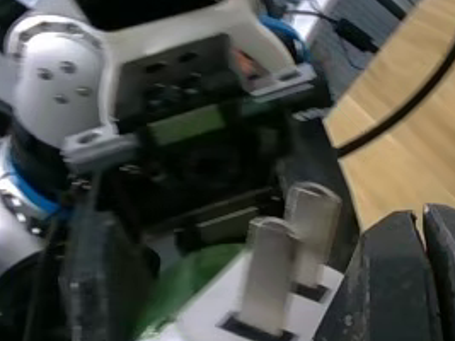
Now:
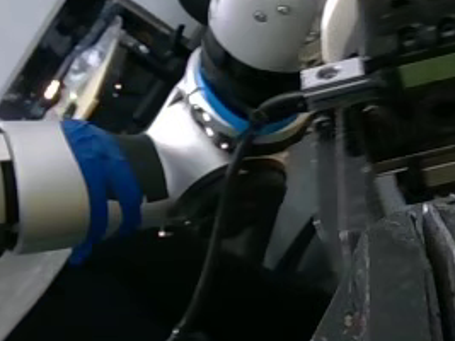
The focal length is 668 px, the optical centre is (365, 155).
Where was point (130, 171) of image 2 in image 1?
out of view
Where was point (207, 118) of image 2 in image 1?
[17, 203]
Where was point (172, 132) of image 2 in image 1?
out of view
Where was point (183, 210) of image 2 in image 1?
out of view
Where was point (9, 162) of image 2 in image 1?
out of view
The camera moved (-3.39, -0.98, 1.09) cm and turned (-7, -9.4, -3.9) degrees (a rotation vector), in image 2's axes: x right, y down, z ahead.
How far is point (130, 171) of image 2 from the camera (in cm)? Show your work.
Match in image 1: out of view, so can't triangulate
Depth ~ 32.0 cm
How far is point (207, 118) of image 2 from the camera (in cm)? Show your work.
Match in image 1: (17, 203)
Lens distortion: too large to triangulate
Depth ~ 33.2 cm
